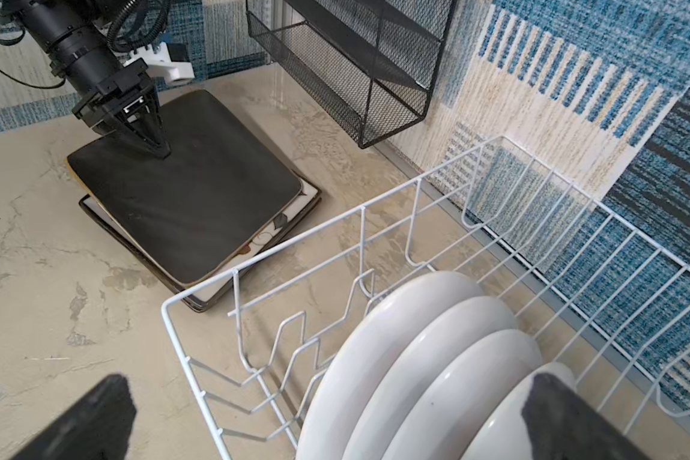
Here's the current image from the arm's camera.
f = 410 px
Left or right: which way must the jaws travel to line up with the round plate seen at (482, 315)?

right

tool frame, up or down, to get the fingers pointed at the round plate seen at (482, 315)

down

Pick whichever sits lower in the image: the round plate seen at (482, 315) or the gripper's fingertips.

the gripper's fingertips

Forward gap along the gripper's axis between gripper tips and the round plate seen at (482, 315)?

~13.5 cm

